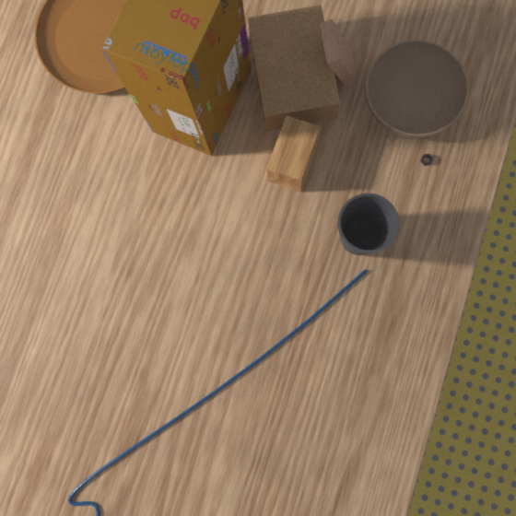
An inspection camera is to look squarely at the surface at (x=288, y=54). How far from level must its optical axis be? 90°
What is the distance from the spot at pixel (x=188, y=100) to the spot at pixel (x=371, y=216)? 10.2 inches
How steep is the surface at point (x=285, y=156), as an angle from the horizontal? 0°
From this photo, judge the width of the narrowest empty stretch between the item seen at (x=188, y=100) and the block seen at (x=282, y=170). 2.9 inches
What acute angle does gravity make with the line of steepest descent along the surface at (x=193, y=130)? 0°
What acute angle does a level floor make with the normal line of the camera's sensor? 81°
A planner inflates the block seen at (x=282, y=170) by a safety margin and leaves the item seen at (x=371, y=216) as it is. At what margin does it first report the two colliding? 2.4 inches
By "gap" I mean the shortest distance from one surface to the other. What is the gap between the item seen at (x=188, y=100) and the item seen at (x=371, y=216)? 7.0 inches
